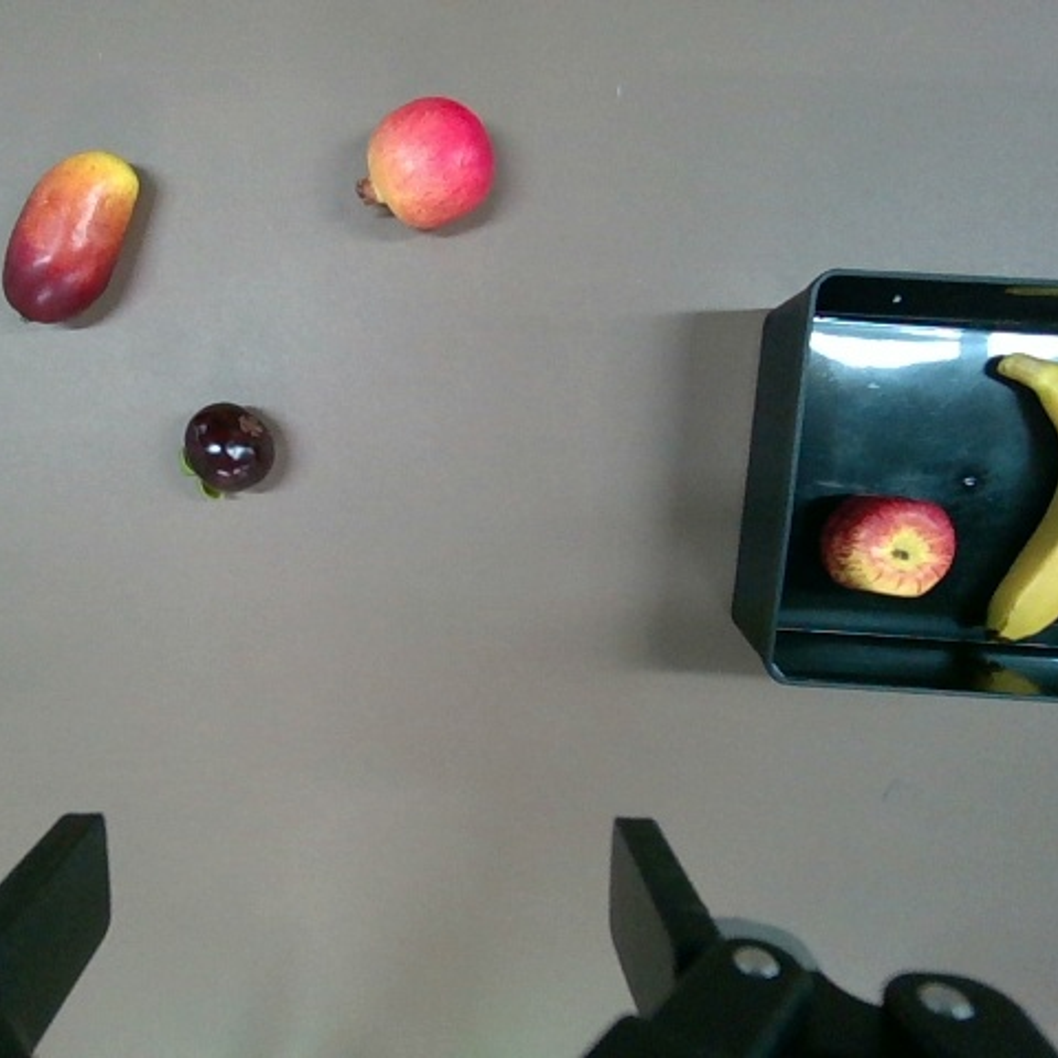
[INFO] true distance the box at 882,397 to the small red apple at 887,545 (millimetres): 114
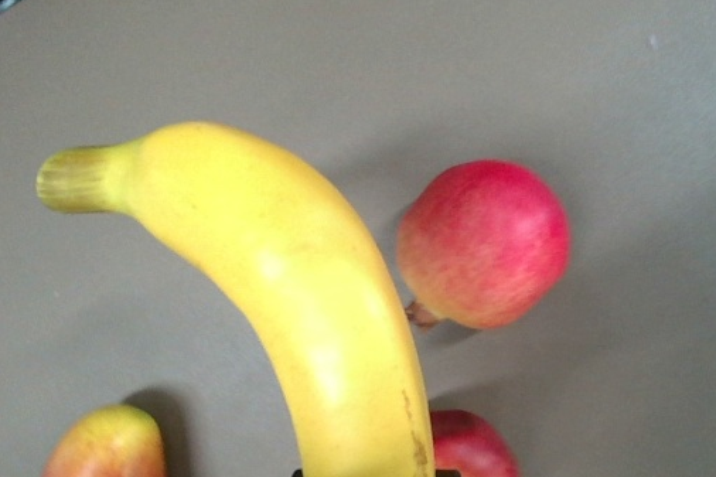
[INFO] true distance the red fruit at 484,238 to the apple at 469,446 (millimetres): 91
